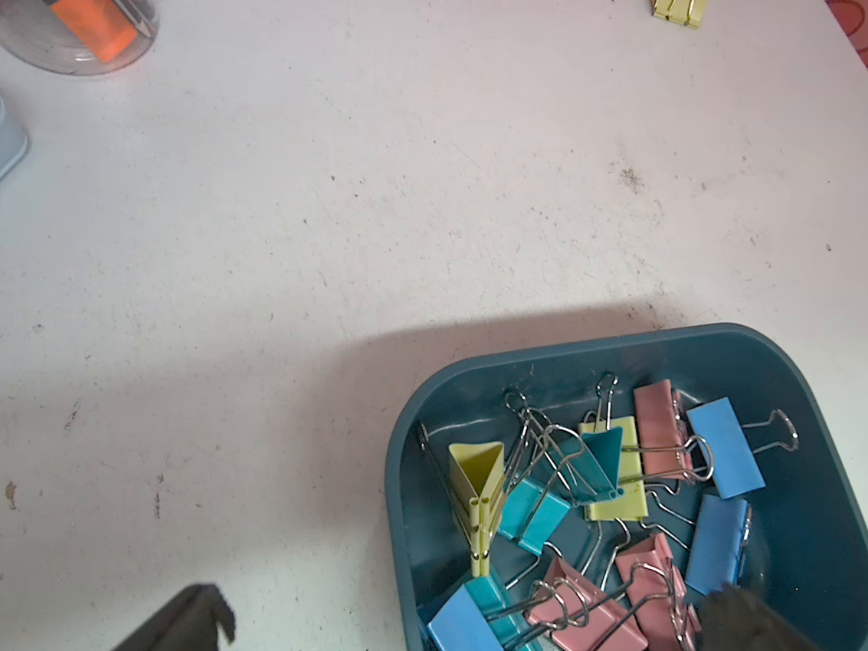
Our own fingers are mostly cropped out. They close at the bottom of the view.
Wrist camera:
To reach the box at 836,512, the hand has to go right.
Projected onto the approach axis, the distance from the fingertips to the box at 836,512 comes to 5.7 in.
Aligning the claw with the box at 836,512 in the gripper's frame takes 8.1 in right and 4.8 in down.
